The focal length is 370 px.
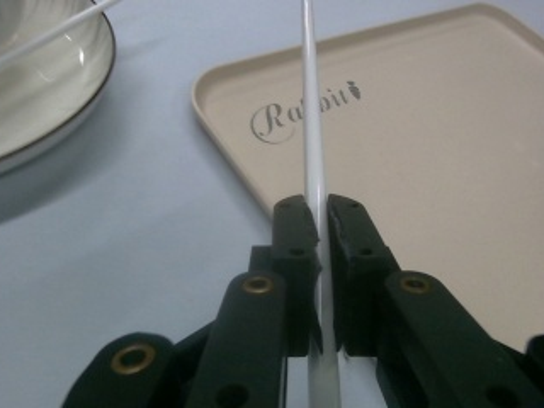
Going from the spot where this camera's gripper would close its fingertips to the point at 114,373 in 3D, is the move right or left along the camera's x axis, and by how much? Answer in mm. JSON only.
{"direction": "left", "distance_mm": 35}

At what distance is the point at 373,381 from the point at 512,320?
0.311ft

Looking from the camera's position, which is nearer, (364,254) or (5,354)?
(364,254)

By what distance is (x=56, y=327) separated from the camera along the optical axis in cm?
15.6

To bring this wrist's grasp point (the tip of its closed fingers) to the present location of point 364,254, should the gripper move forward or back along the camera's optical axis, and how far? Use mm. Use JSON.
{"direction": "back", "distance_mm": 34}

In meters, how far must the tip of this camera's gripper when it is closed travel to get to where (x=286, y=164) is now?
0.12

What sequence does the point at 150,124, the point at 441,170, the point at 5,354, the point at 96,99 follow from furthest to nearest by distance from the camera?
1. the point at 441,170
2. the point at 150,124
3. the point at 96,99
4. the point at 5,354

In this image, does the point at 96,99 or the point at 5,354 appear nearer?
the point at 5,354

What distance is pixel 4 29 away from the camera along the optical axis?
0.589 feet

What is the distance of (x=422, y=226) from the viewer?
0.22m

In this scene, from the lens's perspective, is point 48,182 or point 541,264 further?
point 541,264

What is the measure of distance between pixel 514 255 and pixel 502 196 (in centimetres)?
4.7

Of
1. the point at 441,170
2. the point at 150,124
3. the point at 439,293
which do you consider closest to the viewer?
the point at 439,293

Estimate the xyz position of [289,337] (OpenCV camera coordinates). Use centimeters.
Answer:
(0.4, 2.8, 7.7)

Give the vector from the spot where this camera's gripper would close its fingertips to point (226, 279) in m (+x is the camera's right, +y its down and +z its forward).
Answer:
(-0.034, 0.030, 0.069)

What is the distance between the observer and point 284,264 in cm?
7.7

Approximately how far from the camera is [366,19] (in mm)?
343

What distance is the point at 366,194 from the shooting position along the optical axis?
22.7 cm

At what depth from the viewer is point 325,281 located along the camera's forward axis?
0.09 m

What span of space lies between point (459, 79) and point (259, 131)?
7.96 inches

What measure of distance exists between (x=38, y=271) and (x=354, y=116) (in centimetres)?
21.2

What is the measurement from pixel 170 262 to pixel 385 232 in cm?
12.1

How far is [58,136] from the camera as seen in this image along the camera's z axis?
0.18 metres

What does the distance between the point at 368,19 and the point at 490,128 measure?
0.15m

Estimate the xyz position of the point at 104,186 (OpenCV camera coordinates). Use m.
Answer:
(-0.088, -0.009, 0.195)

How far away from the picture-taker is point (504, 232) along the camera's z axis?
0.23 m

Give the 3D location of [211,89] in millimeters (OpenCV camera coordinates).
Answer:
(-40, -76, 246)
